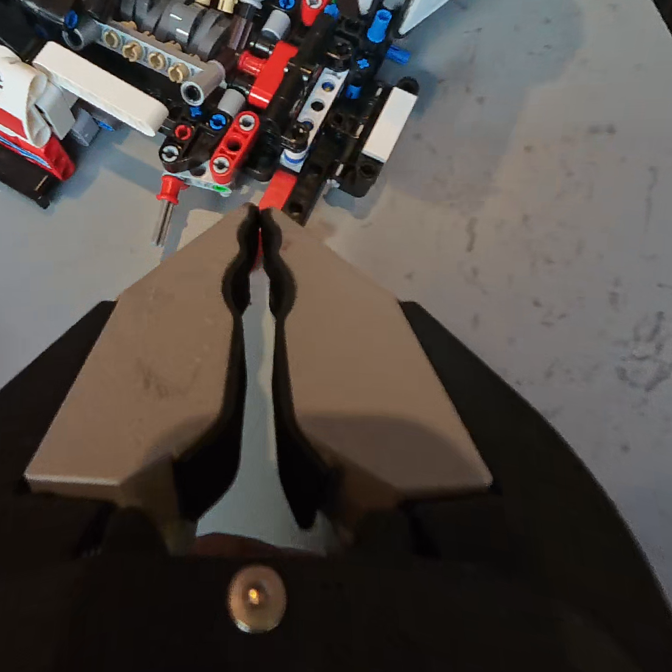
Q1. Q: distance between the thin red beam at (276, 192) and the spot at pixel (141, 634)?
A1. Approximately 13.1 centimetres.

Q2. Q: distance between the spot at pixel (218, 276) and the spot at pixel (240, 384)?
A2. Approximately 2.6 centimetres.

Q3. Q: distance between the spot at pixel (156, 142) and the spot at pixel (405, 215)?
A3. Approximately 9.5 centimetres.

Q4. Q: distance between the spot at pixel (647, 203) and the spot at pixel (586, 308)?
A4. Approximately 4.7 centimetres.

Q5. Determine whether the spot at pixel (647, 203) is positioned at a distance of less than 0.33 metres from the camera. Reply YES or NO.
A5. YES.

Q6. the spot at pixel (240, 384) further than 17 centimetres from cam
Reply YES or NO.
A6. NO.

